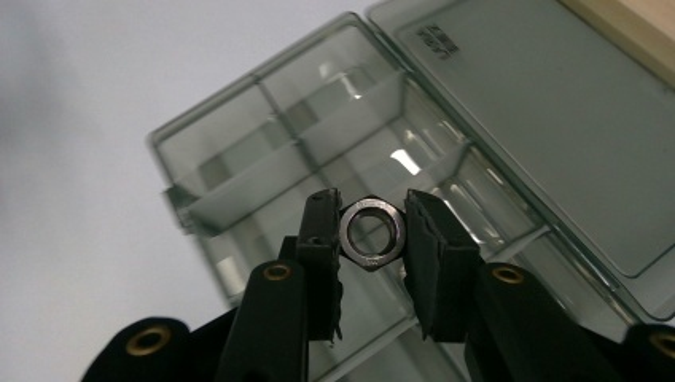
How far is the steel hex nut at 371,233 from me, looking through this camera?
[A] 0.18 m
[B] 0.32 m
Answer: A
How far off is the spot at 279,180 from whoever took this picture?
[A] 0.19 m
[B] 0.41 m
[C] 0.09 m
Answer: A
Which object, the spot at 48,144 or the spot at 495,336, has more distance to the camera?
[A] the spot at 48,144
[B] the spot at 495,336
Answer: A
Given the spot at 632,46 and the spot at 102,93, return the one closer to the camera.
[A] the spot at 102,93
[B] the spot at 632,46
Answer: B
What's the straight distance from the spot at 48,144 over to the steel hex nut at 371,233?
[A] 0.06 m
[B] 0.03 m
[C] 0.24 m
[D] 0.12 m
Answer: C
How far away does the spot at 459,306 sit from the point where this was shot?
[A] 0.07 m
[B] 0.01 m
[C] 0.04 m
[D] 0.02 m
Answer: A
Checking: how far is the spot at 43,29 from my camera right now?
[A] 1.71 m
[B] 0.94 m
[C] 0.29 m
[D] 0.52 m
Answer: C
